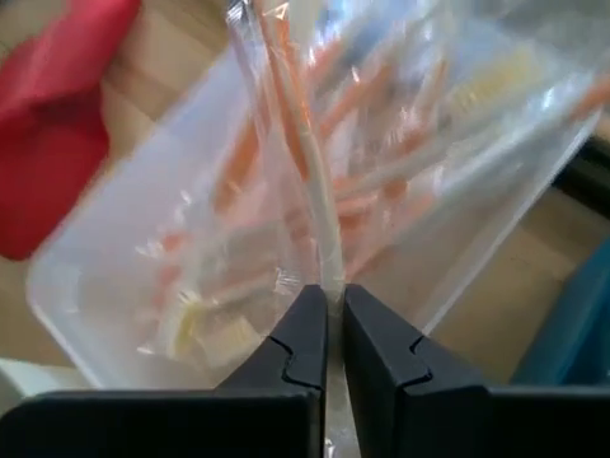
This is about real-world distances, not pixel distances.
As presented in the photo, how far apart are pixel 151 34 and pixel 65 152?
0.092m

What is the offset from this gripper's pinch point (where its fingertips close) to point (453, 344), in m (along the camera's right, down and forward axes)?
(0.053, 0.030, 0.064)

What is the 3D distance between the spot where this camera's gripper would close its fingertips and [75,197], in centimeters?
19.5

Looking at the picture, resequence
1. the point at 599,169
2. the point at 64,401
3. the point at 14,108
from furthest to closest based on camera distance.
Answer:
the point at 14,108 → the point at 599,169 → the point at 64,401

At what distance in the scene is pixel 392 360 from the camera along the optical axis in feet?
0.215

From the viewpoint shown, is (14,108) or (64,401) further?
(14,108)

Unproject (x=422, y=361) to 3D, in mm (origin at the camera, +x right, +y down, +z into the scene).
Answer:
(19, 21, 65)

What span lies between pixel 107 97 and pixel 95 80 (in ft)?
0.038

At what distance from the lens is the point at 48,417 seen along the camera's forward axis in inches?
1.31

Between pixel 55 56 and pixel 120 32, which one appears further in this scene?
pixel 120 32

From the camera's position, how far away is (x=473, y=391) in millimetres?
40

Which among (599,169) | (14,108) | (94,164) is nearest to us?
(599,169)

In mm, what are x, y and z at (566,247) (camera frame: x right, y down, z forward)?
(110, 8, 175)

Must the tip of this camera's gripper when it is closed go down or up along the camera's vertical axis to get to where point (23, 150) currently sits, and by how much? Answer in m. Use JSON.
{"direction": "up", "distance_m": 0.062}

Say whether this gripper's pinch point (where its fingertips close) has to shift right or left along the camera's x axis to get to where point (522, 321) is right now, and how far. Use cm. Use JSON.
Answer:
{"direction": "right", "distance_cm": 8.1}

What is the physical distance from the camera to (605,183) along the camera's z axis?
0.169 metres

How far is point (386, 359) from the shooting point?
0.066 m

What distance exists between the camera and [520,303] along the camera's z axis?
6.82 inches

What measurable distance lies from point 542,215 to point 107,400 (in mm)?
190

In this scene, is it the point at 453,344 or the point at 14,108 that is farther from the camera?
the point at 14,108

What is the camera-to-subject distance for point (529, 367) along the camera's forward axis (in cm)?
15.7

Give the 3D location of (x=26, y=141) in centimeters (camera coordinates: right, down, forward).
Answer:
(-15.5, -4.8, 22.4)

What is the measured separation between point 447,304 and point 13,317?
225 millimetres

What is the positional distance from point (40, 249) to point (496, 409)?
0.256 m

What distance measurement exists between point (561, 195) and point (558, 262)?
3.0 centimetres

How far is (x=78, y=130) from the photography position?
237 millimetres

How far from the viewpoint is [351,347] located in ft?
0.274
